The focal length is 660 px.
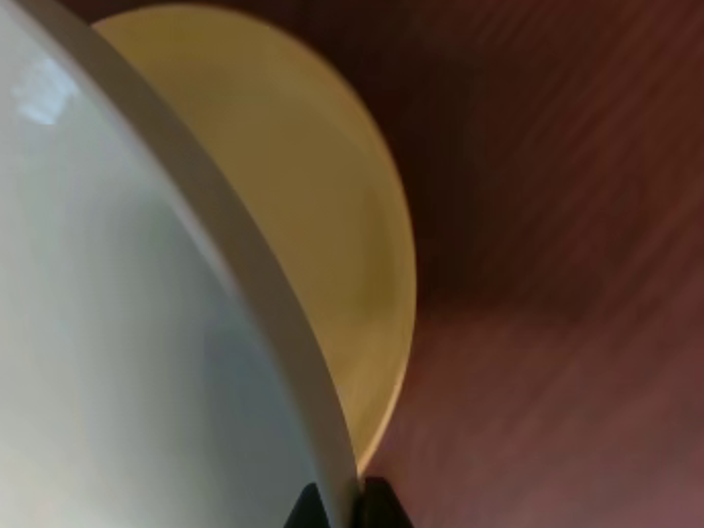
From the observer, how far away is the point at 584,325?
7.24 inches

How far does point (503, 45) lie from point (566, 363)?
0.308 feet

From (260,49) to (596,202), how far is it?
11.1cm

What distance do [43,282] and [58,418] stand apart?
32mm

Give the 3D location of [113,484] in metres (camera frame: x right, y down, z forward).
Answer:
(-0.049, 0.045, 0.132)

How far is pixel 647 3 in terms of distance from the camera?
186 millimetres

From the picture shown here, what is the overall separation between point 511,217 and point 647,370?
5.5cm

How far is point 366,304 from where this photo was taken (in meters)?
0.203

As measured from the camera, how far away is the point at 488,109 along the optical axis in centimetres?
19.8

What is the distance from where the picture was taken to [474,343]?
0.634 ft

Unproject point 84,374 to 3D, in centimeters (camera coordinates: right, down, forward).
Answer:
(-5.2, 2.1, 12.5)

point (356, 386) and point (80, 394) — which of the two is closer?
point (80, 394)

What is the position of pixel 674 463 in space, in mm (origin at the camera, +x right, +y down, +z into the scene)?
(84, 52, 173)

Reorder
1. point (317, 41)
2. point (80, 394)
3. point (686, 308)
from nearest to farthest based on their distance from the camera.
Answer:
point (80, 394), point (686, 308), point (317, 41)

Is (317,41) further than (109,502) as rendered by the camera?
Yes

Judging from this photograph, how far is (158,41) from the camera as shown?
0.706 ft

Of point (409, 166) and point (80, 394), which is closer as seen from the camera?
point (80, 394)

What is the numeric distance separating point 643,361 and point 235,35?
154mm

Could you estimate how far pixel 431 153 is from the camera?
20.2cm

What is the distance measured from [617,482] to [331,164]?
0.121m

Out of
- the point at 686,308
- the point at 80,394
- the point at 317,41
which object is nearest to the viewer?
the point at 80,394

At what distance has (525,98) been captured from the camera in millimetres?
195

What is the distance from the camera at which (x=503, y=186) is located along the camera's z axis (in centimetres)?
19.5
